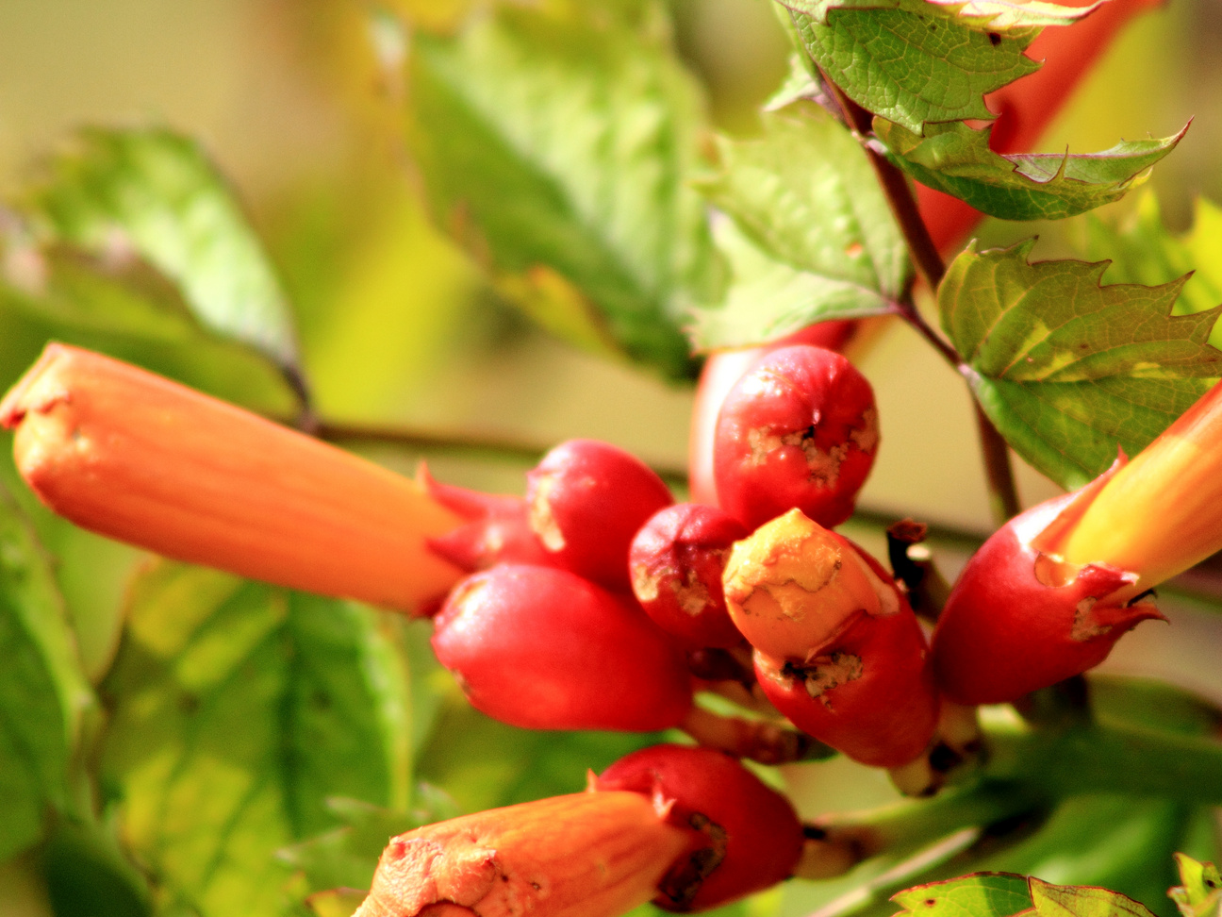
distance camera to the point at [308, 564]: 16.1 centimetres
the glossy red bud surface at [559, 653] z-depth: 14.8 centimetres
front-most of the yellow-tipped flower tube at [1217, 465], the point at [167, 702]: The yellow-tipped flower tube at [1217, 465]
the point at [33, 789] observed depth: 19.7 centimetres
